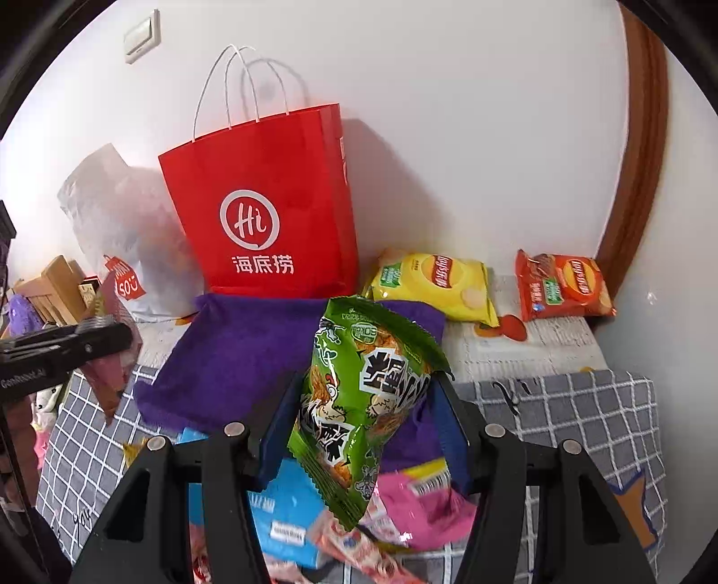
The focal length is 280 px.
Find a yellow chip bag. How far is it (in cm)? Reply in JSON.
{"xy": [454, 286], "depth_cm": 36.7}
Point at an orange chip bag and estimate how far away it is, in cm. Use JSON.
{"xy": [554, 285], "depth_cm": 35.1}
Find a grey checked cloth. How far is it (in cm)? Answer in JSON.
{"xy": [559, 412], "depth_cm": 24.1}
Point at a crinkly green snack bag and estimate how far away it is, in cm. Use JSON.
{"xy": [375, 361], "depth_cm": 8.9}
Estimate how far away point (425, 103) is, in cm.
28.0
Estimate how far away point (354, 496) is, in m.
0.08
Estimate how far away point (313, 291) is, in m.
0.36
